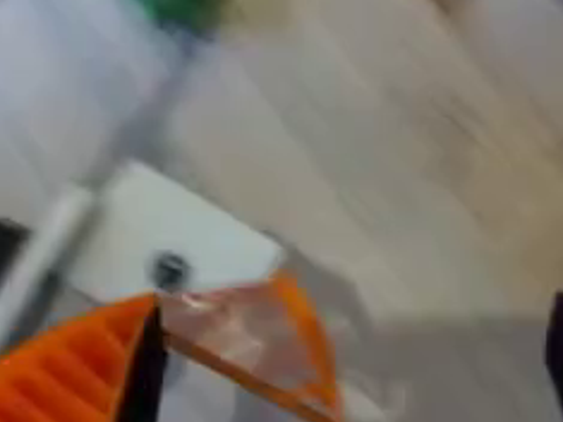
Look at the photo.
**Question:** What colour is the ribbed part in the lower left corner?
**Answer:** The ribbed part is orange.

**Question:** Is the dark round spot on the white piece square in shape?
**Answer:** No, it's round.

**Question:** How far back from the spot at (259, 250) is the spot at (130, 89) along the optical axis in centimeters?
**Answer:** 19.4 centimeters.

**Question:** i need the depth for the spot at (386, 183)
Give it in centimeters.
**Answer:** 42.2 centimeters.

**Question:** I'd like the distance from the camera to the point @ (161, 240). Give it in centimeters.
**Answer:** 25.3 centimeters.

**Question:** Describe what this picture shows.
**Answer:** A blurry close-up shows a ribbed gripper finger and a flat piece with a dark spot on it, above a pale wood-like surface.

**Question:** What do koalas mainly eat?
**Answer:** Koalas mainly eat eucalyptus leaves.

